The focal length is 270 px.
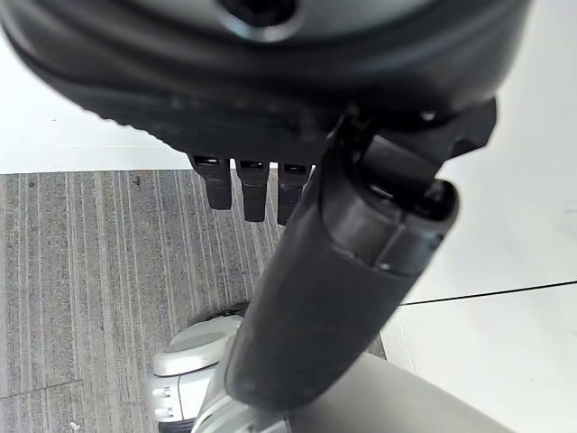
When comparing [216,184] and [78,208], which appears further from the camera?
[78,208]

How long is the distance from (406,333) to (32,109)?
32.85 inches

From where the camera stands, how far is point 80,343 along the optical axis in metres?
0.52

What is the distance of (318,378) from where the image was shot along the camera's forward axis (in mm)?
69

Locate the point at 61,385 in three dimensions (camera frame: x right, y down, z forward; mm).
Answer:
(-436, 289, 496)

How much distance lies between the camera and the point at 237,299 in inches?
25.18

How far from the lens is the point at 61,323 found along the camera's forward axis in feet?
1.71

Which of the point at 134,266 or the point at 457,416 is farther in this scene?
the point at 134,266

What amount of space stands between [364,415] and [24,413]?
0.69 metres

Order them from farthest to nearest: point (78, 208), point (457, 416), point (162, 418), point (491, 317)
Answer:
point (78, 208) → point (491, 317) → point (162, 418) → point (457, 416)

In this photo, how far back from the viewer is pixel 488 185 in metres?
0.41

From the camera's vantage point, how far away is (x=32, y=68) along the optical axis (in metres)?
0.05

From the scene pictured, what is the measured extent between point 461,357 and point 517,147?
1.229ft

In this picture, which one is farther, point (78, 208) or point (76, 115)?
point (78, 208)

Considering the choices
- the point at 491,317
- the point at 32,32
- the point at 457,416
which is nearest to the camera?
the point at 32,32

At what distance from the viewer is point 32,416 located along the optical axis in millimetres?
469

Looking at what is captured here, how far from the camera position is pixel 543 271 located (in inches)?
14.15

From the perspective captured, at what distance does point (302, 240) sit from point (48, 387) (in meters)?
0.69

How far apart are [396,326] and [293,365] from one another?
69.1 centimetres

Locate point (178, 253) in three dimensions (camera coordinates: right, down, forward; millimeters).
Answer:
(-278, 61, 627)

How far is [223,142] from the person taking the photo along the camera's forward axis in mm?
69

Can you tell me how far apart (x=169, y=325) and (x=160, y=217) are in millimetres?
240

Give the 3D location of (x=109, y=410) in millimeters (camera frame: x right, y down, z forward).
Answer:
(-356, 343, 509)
